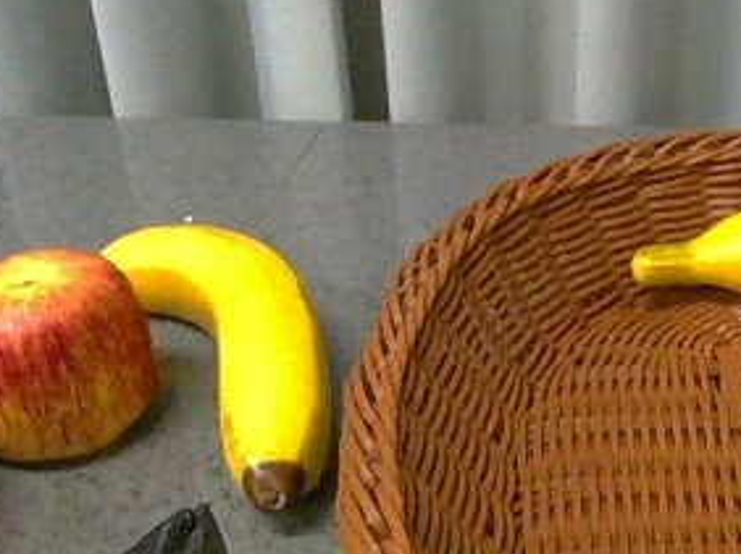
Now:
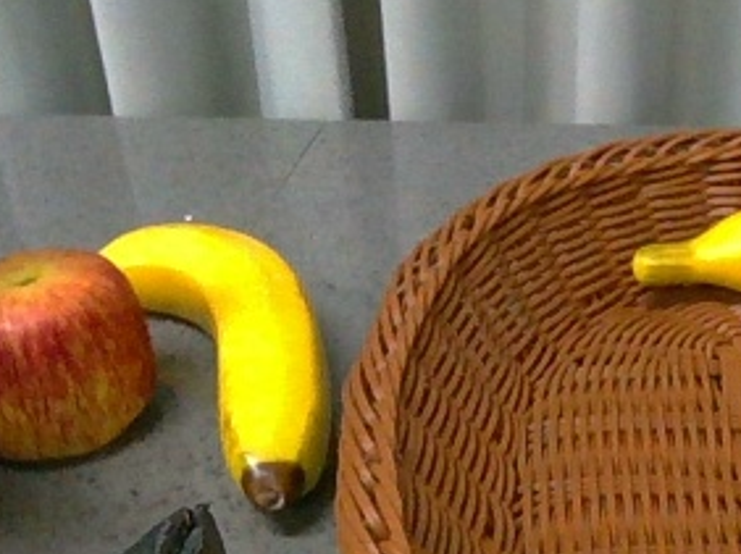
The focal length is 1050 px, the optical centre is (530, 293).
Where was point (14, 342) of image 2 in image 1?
[16, 343]
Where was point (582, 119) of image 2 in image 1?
[581, 120]
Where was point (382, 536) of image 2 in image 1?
[383, 535]
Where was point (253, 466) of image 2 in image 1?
[254, 466]
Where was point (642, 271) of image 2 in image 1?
[641, 272]
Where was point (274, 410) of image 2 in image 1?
[274, 411]
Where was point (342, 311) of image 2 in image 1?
[343, 312]
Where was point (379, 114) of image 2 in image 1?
[379, 115]
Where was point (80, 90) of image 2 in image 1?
[81, 92]
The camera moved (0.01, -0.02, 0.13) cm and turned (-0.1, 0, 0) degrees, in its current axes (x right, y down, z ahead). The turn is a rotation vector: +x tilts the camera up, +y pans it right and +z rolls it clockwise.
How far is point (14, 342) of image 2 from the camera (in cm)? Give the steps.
Same point in image 1: (16, 343)
Lens distortion: small
Without the rotation = (16, 343) rotated by (0.1, 0, 0) degrees = (16, 341)
Disparity in x = 16 - 14 = 2 px, too small to triangulate
Depth by eye ≈ 33.0 cm
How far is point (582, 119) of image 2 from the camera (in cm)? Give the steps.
Same point in image 1: (581, 120)
Lens distortion: small
Without the rotation = (581, 120) rotated by (0.1, 0, 0) degrees = (581, 118)
Disparity in x = 581 - 582 = -1 px, too small to triangulate
Depth by eye ≈ 64.5 cm
